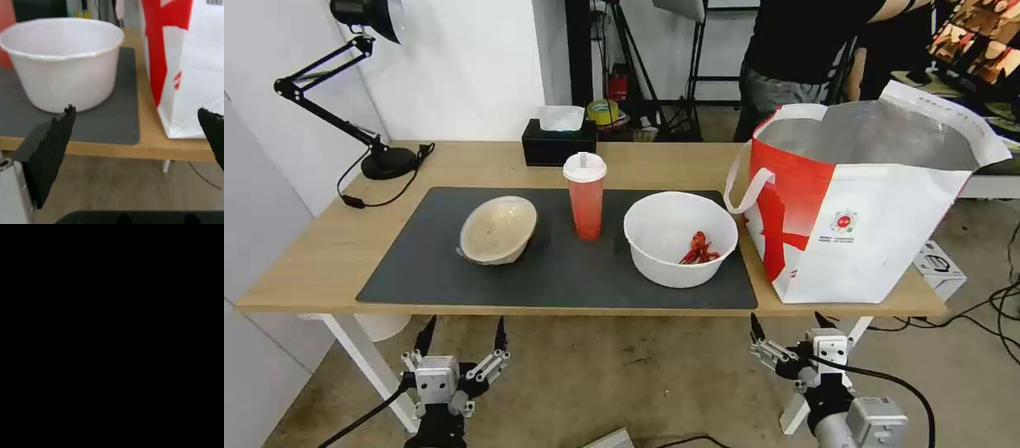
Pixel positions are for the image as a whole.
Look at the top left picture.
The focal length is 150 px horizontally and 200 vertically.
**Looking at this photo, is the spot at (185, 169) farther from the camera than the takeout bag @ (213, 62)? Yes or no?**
yes

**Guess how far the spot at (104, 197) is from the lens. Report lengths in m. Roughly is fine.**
1.00

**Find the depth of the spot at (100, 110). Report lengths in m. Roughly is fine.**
0.31

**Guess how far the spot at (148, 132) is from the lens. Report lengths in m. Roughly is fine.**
0.25

